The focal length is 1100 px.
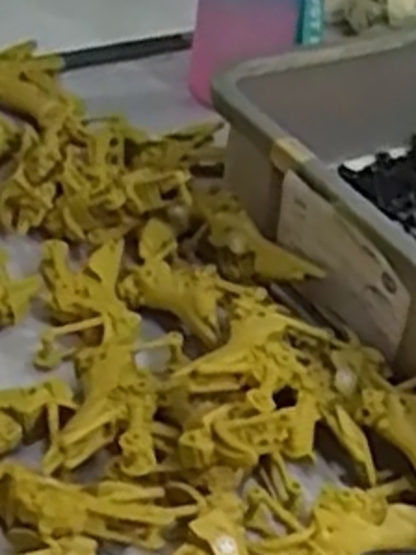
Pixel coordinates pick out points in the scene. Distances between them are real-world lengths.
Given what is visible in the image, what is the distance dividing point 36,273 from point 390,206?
0.778 feet

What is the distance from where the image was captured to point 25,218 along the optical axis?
2.249 ft

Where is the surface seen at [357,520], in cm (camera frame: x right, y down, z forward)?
(7.0, 11.4, 50.3)

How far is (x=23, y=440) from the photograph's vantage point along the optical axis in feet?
1.784

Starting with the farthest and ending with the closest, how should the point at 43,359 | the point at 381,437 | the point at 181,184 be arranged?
1. the point at 181,184
2. the point at 43,359
3. the point at 381,437

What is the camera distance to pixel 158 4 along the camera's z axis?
1.206 metres

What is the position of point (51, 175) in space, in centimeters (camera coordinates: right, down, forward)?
(-9.6, -6.2, 69.0)

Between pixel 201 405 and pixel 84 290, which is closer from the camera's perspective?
pixel 201 405

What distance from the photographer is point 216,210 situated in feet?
2.143

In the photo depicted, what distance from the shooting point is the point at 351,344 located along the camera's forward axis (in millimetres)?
582

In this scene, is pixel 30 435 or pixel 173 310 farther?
pixel 173 310

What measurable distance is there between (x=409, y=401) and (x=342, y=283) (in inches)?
3.96

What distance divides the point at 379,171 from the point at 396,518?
31.7 cm

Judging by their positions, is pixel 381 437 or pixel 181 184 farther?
pixel 181 184

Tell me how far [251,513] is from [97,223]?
0.774ft

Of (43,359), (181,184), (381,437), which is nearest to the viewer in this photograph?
(381,437)

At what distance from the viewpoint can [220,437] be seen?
50.9 centimetres

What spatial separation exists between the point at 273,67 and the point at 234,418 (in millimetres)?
261

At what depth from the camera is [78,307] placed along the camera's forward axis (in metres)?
0.615

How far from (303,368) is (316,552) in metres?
0.110

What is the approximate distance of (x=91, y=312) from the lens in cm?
60.9

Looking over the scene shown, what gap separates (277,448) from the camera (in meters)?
0.522

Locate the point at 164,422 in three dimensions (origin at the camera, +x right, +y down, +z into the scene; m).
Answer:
(-0.022, 0.072, 0.545)
